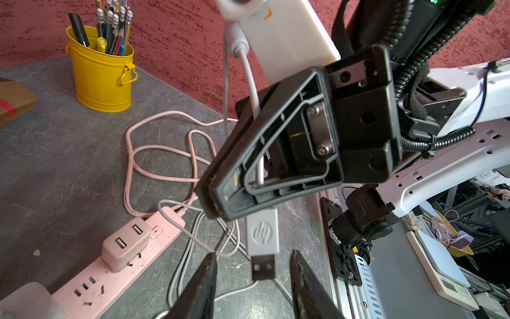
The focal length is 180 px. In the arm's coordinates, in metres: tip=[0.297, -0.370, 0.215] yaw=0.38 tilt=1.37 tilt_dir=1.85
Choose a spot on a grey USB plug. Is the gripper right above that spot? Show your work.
Grey USB plug: at (262, 234)
Spot straight below the gripper: (253, 259)
Gap right in the picture ≈ -0.004 m
Gap up in the picture ≈ 0.003 m
Picture right, in the arm's axes = (cos(yaw), sin(yaw)) = (cos(0.38), sin(0.38)) = (0.929, 0.371)
Picture up, in the arm's axes = (-sin(yaw), cos(yaw)) = (-0.371, 0.929)
Move = gap right × picture right + gap up × picture up = -0.004 × (0.929, 0.371) + 0.003 × (-0.371, 0.929) = (-0.005, 0.001) m
New position = tip + move = (0.297, -0.370) + (-0.005, 0.001) = (0.292, -0.369) m
Length of the move = √((-0.005)² + 0.001²) = 0.005 m
Lined up (within 0.02 m)? 0.005 < 0.02, so yes
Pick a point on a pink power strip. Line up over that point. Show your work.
Pink power strip: at (110, 278)
Spot straight below the gripper: (253, 259)
Gap right in the picture ≈ -0.090 m
Gap up in the picture ≈ 0.031 m (as if seen from straight overhead; perspective puts the point's pixel below the landing spot)
Picture right, in the arm's axes = (cos(yaw), sin(yaw)) = (cos(0.38), sin(0.38)) = (0.929, 0.371)
Picture up, in the arm's axes = (-sin(yaw), cos(yaw)) = (-0.371, 0.929)
Move = gap right × picture right + gap up × picture up = -0.090 × (0.929, 0.371) + 0.031 × (-0.371, 0.929) = (-0.095, -0.005) m
New position = tip + move = (0.297, -0.370) + (-0.095, -0.005) = (0.202, -0.375) m
Length of the move = √((-0.095)² + (-0.005)²) = 0.095 m
Lined up before moving (within 0.02 m)? 0.095 ≥ 0.02, so no
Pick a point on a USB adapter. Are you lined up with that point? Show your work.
USB adapter: at (126, 243)
Spot straight below the gripper: (253, 259)
Gap right in the picture ≈ -0.085 m
Gap up in the picture ≈ 0.049 m
Picture right, in the arm's axes = (cos(yaw), sin(yaw)) = (cos(0.38), sin(0.38)) = (0.929, 0.371)
Picture up, in the arm's axes = (-sin(yaw), cos(yaw)) = (-0.371, 0.929)
Move = gap right × picture right + gap up × picture up = -0.085 × (0.929, 0.371) + 0.049 × (-0.371, 0.929) = (-0.097, 0.014) m
New position = tip + move = (0.297, -0.370) + (-0.097, 0.014) = (0.200, -0.356) m
Length of the move = √((-0.097)² + 0.014²) = 0.098 m
Lined up (within 0.02 m)? 0.098 ≥ 0.02, so no
